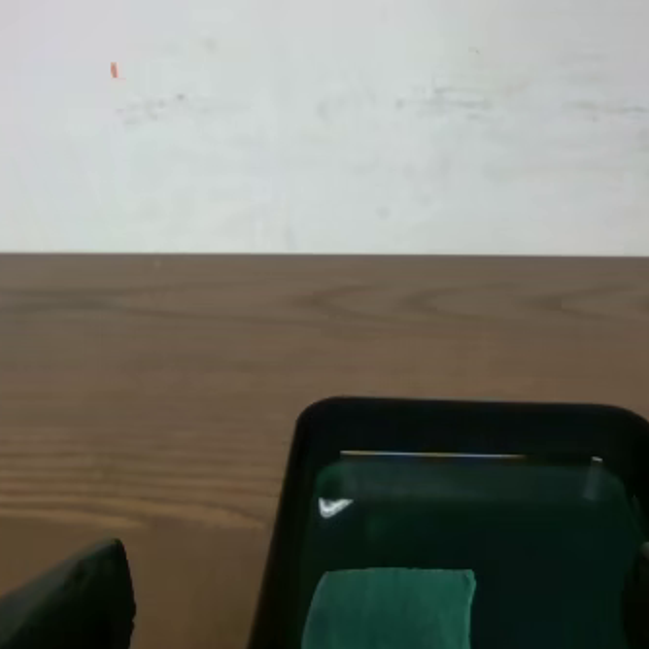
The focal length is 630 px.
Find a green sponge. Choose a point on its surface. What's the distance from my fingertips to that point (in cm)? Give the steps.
Where the fingertips would meet: at (375, 573), depth ≈ 9.5 cm
Green sponge: at (385, 640), depth ≈ 23.6 cm
Ahead = object depth - fingertip depth = 23.6 - 9.5 = 14.1 cm
Right of the fingertips ≈ 0.2 cm
Down from the fingertips ≈ 7.5 cm
Distance = √(ahead² + right² + down²) = √(14.1² + 0.2² + 7.5²) = 16.0 cm
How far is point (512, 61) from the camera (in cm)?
52.2
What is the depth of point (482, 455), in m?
0.36
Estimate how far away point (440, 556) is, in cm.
30.4
